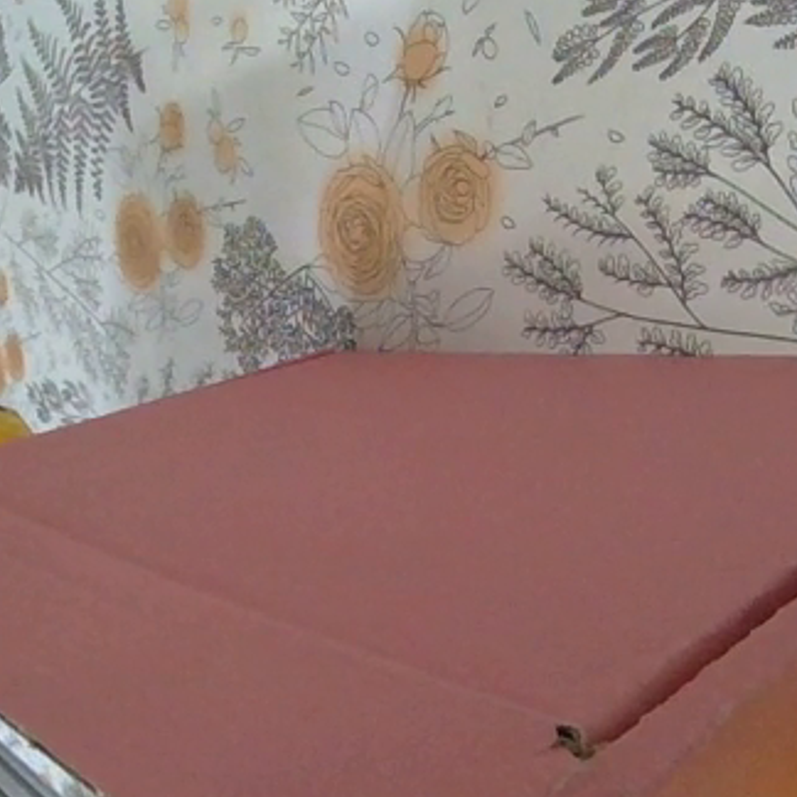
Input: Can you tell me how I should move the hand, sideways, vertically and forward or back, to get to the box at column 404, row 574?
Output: Right: 4 millimeters, up: 5 millimeters, forward: 21 millimeters
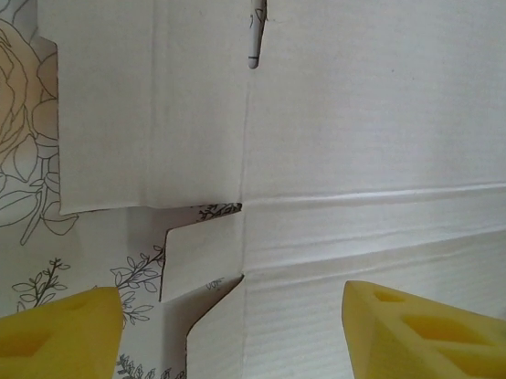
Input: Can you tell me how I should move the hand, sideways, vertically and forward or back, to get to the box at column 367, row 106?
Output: Right: 54 millimeters, up: 34 millimeters, forward: 66 millimeters
